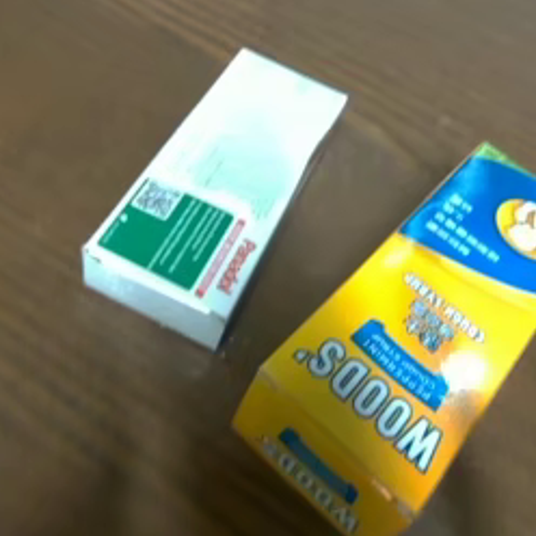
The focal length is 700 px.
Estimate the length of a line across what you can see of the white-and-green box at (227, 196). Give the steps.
Physical size ~ 5.0 cm
Edges: (155, 158), (277, 222)
Apparent size = sqrt((277 - 155)**2 + (222 - 158)**2) = 138 px
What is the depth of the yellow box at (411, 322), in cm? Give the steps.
Physical size ~ 5.4 cm
Edges: (357, 270), (490, 397)
Apparent size = sqrt((490 - 357)**2 + (397 - 270)**2) = 184 px
Depth = focal length * physical size / apparent size = 700 * 5.4 / 184 = 20.5 cm
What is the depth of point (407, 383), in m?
0.202
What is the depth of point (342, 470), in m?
0.190
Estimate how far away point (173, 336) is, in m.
0.238
